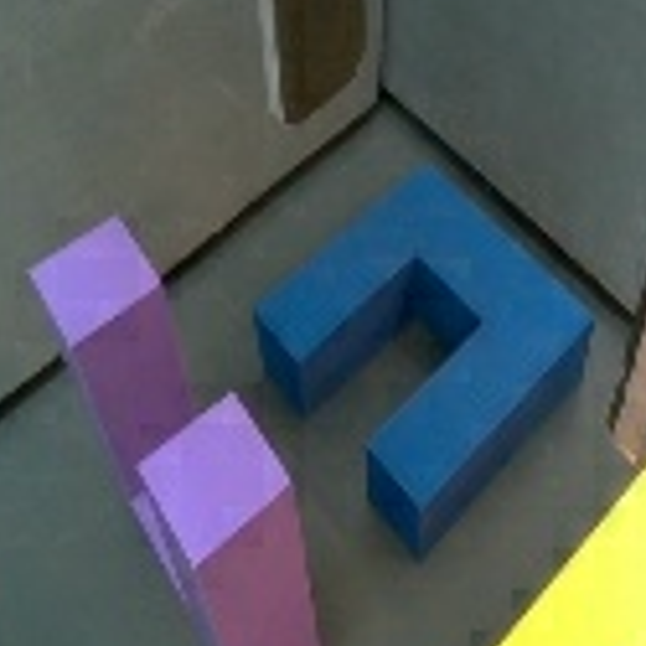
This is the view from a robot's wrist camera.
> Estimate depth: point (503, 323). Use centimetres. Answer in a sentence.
Point (503, 323) sits about 32.4 centimeters away.
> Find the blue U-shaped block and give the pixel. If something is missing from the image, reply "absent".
(416, 343)
